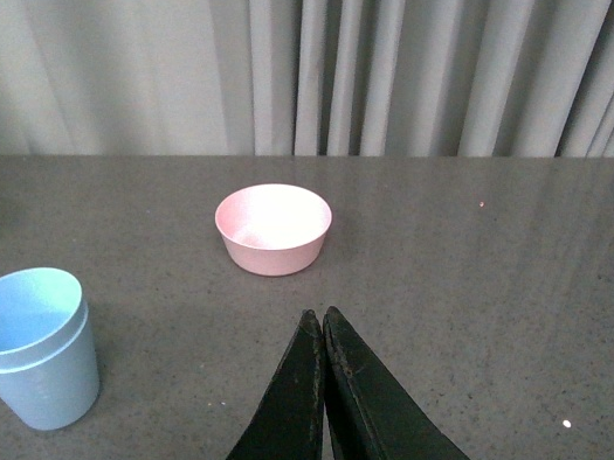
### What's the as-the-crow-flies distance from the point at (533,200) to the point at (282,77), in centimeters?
Around 37.1 cm.

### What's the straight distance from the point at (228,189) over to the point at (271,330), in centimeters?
Around 26.0 cm.

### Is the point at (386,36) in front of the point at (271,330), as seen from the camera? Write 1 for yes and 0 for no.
0

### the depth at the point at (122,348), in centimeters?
Around 39.0 cm.

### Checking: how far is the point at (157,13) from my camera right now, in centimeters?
Around 58.1 cm.

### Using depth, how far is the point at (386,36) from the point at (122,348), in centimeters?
Around 48.0 cm.

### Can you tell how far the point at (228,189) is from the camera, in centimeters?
Around 61.7 cm.

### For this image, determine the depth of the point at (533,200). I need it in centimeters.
Around 62.1 cm.

